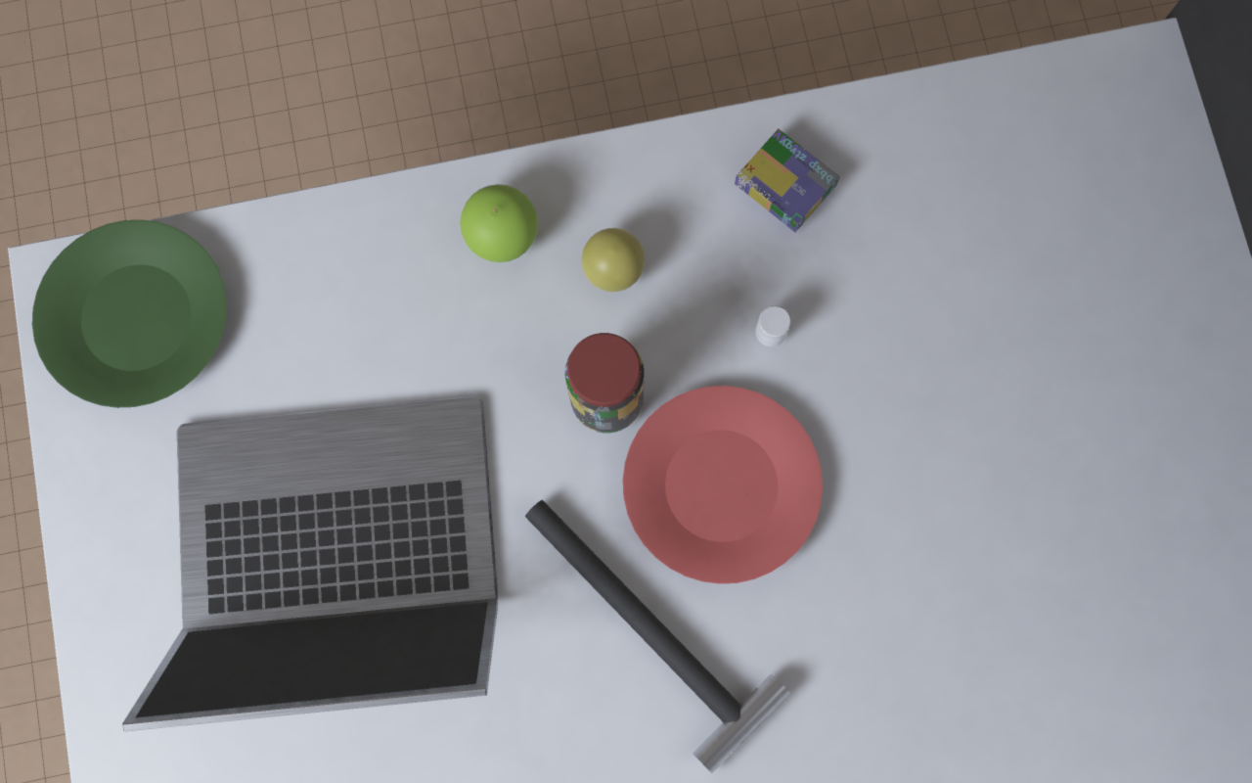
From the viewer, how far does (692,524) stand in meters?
1.434

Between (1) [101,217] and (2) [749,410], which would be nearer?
(2) [749,410]

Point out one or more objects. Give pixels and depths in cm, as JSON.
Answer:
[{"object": "cylinder", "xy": [773, 326], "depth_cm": 143.5}, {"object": "laptop", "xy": [330, 564], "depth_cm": 141.9}]

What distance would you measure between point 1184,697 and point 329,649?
2.771ft

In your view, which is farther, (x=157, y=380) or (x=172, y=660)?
(x=157, y=380)

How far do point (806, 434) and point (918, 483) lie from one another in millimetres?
128

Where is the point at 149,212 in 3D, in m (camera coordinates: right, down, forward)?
(-0.765, -0.286, 2.246)

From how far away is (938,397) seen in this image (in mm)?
1464

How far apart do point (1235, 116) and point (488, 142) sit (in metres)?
1.181

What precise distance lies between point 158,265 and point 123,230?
0.051 metres

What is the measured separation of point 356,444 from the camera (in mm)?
1446

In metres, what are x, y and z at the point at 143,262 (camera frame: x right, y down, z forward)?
(-0.516, -0.137, 1.497)

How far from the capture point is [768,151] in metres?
1.494

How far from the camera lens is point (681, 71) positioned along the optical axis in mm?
2290

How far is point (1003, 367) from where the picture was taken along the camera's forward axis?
4.823 feet

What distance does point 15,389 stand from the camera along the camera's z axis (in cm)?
218.7

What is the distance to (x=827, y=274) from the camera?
1493 mm

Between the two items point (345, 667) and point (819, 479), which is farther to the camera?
point (819, 479)
